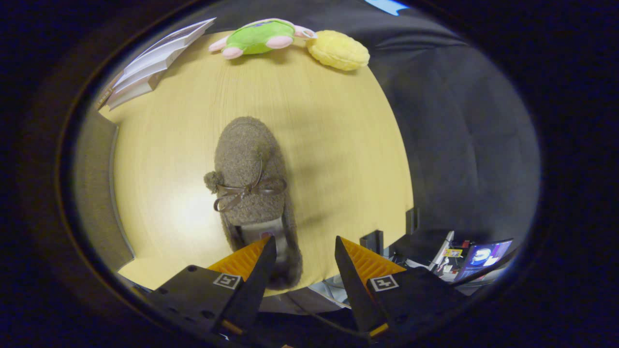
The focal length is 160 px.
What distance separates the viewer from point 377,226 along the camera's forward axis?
11.49 inches

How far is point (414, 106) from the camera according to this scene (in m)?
0.643

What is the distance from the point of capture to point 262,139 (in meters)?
0.158

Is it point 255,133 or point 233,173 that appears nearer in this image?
point 233,173

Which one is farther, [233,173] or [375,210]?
[375,210]

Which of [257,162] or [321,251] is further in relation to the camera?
[321,251]

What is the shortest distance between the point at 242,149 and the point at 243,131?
0.084 ft

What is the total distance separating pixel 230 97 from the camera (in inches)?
7.91

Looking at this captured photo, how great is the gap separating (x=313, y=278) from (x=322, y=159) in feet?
0.767

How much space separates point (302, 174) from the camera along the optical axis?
23.9 centimetres

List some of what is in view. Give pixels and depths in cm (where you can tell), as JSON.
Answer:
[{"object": "lit screen", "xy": [484, 256]}, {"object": "brown fuzzy shoe", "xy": [251, 165], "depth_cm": 14.0}, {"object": "grey fabric-like wall", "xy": [94, 194]}, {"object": "yellow plush", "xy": [338, 50]}, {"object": "light wooden table", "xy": [338, 145], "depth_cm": 27.8}]

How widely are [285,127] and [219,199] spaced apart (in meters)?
0.167

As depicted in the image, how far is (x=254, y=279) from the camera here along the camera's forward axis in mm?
75

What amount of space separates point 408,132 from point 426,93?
0.293m

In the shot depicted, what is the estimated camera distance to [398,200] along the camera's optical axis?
33.2 centimetres

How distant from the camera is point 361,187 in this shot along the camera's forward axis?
11.24 inches

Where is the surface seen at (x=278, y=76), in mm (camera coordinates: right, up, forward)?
(-69, 235, 244)

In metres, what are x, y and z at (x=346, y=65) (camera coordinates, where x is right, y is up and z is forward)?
(0.080, 0.315, 0.278)
